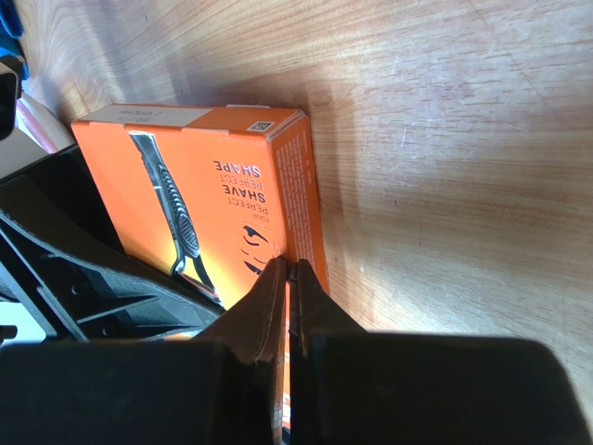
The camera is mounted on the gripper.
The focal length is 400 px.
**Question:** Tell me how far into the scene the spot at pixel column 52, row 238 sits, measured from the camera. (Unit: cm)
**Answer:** 18.7

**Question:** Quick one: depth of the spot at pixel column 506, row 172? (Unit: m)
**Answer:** 0.092

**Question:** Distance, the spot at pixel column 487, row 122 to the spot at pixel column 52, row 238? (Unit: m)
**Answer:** 0.189

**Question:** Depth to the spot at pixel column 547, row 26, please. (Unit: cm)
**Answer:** 7.4

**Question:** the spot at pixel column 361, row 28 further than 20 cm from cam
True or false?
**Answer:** False.

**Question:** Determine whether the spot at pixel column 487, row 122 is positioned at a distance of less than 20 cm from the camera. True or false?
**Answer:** True.

